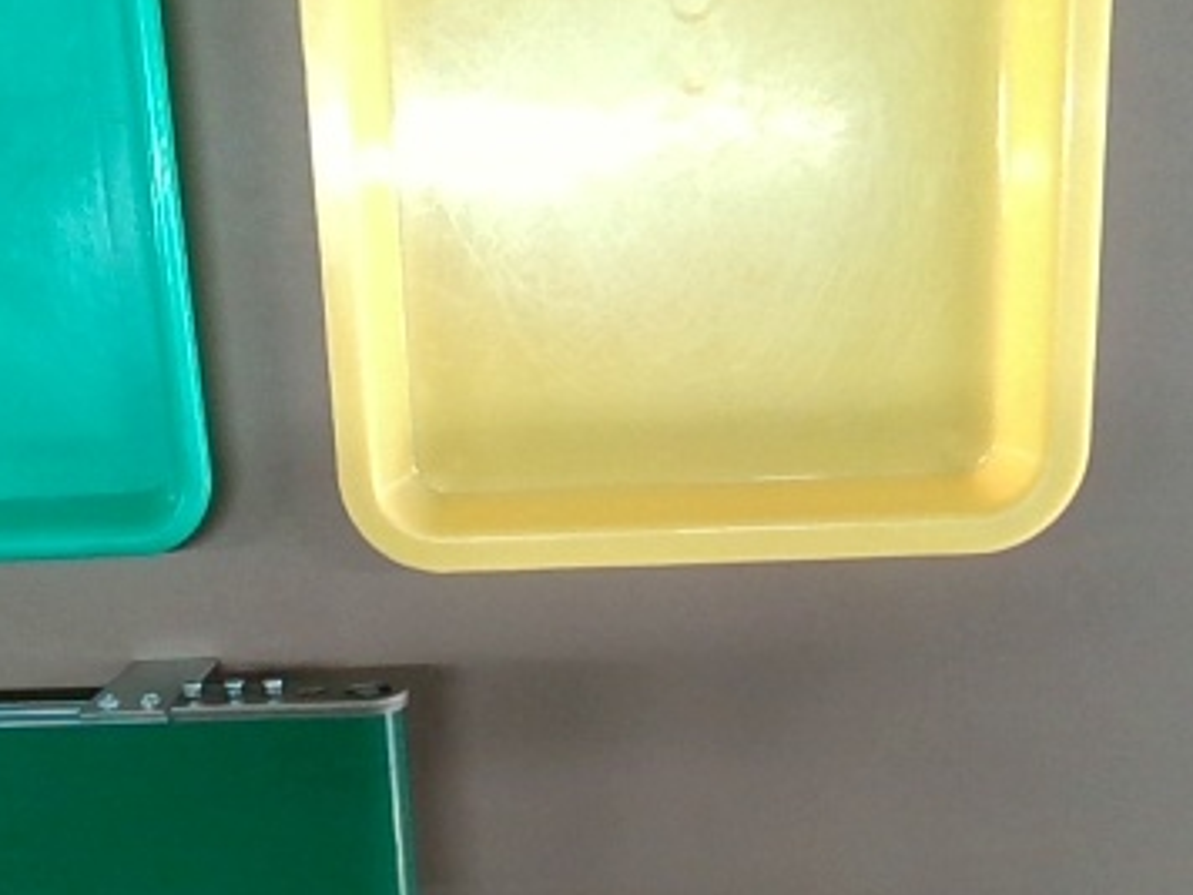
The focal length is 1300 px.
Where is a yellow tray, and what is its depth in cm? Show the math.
Position in the image: (708, 75)
Edge pixels: (316, 172), (1100, 172)
Apparent span = 1100 - 316 = 784 px
True span ≈ 26.3 cm
Depth = focal length · true span / apparent span = 1300 · 26.3 / 784 = 43.6 cm
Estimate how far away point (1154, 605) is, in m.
0.486
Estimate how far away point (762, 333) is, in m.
0.472
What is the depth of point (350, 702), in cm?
45.0
